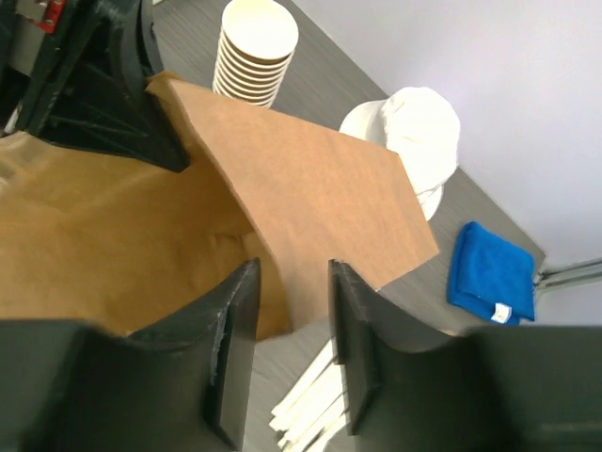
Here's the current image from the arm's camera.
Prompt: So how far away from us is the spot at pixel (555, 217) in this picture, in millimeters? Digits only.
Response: 669

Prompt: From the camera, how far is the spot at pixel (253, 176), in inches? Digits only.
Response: 6.7

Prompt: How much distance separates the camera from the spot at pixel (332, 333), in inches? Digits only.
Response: 21.3

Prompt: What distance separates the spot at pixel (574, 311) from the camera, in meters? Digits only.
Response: 0.637

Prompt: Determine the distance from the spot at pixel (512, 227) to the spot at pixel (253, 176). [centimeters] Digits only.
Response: 70.9

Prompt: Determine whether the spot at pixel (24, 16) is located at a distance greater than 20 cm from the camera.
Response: no

